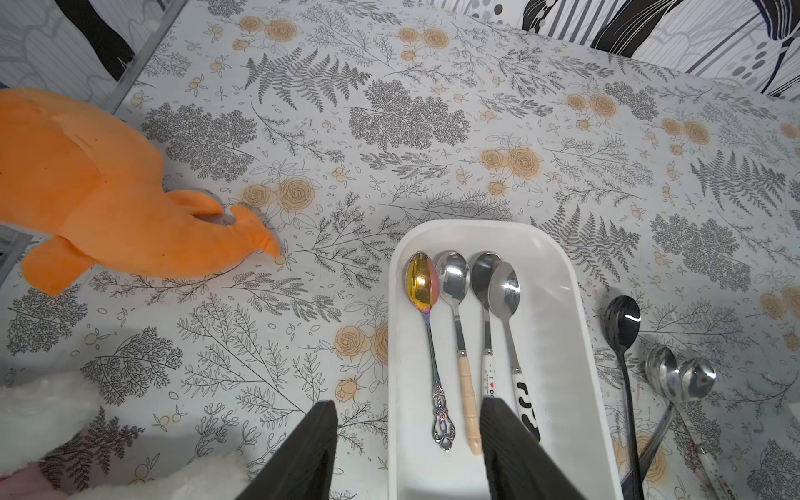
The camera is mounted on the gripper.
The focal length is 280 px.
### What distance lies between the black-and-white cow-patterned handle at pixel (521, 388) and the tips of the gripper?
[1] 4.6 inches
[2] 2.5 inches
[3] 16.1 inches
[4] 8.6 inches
[4]

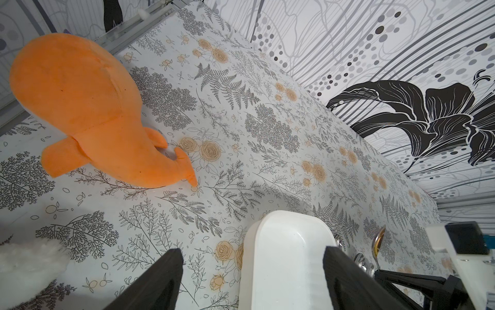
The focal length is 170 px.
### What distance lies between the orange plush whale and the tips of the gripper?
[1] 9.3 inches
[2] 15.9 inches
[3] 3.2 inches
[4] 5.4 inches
[1]

